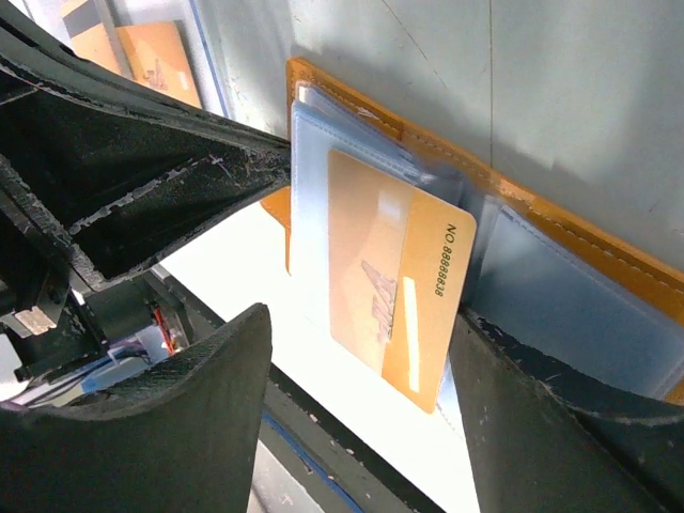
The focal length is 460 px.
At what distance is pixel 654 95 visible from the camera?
84mm

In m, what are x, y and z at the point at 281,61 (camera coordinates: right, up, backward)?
(-0.022, 0.071, -0.169)

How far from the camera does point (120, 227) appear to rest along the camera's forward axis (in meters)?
0.16

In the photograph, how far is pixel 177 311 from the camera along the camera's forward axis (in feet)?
1.51

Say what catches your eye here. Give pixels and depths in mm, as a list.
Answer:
- half-sleeved credit card (391, 267): 142 mm

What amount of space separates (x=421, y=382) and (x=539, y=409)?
0.287ft

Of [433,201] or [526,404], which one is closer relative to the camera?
[526,404]

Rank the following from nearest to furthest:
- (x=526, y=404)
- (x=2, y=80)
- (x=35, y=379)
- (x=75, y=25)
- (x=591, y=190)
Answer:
(x=526, y=404)
(x=591, y=190)
(x=2, y=80)
(x=75, y=25)
(x=35, y=379)

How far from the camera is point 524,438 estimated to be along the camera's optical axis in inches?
3.03

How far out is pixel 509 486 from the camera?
8.5 cm

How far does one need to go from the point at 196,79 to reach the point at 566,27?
18.5cm

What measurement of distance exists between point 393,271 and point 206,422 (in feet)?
0.25

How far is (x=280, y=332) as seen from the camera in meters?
0.29

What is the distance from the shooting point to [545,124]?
10.2cm

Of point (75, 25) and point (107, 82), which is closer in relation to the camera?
point (107, 82)

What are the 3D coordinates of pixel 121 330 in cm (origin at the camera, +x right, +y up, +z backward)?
(-23.2, -7.8, -49.1)

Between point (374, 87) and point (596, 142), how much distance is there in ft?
0.22

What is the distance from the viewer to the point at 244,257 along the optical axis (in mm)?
283
